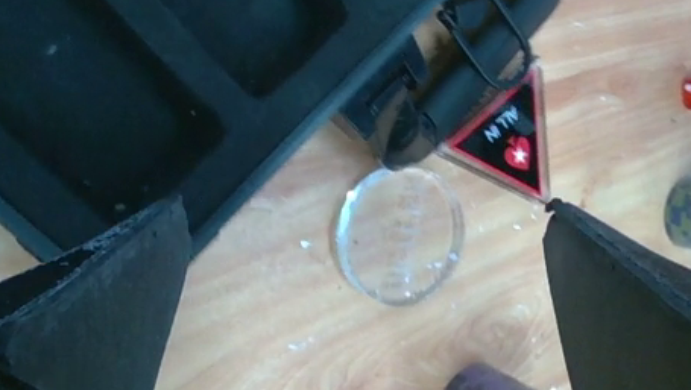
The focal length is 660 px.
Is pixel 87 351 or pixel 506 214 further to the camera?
pixel 506 214

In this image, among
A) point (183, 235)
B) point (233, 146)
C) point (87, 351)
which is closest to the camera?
point (87, 351)

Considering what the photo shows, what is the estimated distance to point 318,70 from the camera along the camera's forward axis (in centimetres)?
19.5

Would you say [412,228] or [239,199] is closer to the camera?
[239,199]

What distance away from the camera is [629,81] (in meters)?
0.332

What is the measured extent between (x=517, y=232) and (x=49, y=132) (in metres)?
0.207

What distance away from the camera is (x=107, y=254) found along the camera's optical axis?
0.353 feet

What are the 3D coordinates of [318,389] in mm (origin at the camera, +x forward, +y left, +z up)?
(269, 11, -77)

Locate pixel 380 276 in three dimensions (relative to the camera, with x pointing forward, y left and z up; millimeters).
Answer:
(271, -14, -33)

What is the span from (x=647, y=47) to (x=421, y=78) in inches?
7.18

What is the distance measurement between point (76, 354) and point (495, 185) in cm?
23.2

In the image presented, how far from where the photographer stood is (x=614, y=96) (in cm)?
32.8

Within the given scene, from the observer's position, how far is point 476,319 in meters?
0.302

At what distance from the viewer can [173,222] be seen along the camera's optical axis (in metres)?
0.138

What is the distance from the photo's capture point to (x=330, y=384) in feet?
0.890

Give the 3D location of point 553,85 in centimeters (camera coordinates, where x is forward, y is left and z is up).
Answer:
(30.8, -10.0, 5.3)

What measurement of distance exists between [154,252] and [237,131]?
68 millimetres

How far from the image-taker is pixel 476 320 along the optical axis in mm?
302

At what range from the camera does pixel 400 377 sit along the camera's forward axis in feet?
0.939

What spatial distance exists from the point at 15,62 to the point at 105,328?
0.108 metres

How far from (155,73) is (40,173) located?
0.042 meters

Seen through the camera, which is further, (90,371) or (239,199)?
(239,199)

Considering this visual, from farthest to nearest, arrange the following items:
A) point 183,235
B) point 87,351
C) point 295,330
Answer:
point 295,330 > point 183,235 > point 87,351
